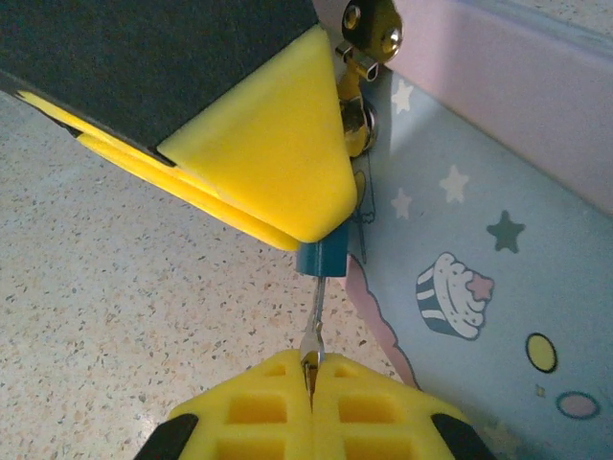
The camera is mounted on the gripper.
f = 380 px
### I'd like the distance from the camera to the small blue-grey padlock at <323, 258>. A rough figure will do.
Its depth is about 8 centimeters.

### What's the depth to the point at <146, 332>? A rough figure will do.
Roughly 19 centimeters.

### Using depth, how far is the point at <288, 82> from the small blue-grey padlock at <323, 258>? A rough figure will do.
approx 4 centimeters

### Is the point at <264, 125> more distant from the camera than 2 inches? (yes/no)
Yes

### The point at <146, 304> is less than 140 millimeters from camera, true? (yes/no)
No

